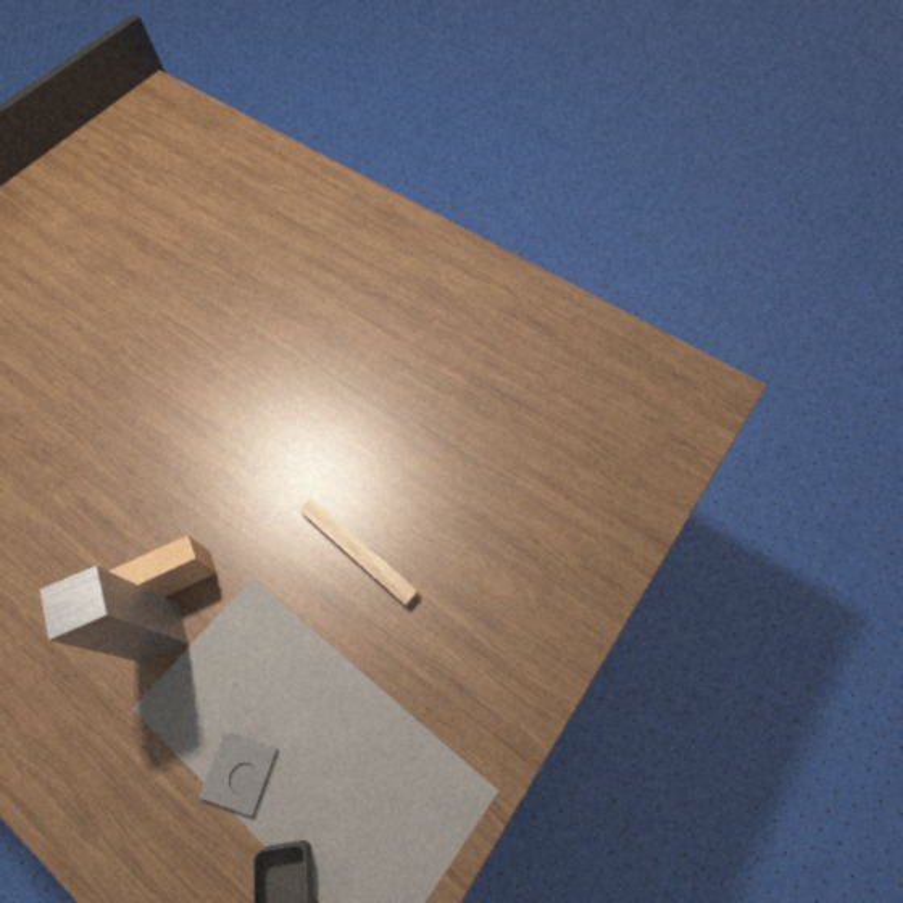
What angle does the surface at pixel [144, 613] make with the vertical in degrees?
About 0 deg.
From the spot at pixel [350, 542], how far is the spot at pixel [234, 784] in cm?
About 33.9 cm.
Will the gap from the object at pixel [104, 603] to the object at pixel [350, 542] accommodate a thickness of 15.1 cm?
Yep.
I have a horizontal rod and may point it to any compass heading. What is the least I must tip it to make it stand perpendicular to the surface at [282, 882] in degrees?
About 90 deg.
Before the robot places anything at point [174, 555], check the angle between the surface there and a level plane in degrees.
About 1 deg.
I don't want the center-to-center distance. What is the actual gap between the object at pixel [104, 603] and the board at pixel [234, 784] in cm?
About 13.4 cm.
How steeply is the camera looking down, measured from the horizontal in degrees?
About 65 deg.
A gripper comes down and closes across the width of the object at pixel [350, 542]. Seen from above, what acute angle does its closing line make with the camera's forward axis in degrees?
About 41 deg.
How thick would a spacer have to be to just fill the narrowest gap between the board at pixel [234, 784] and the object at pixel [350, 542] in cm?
About 24.3 cm.
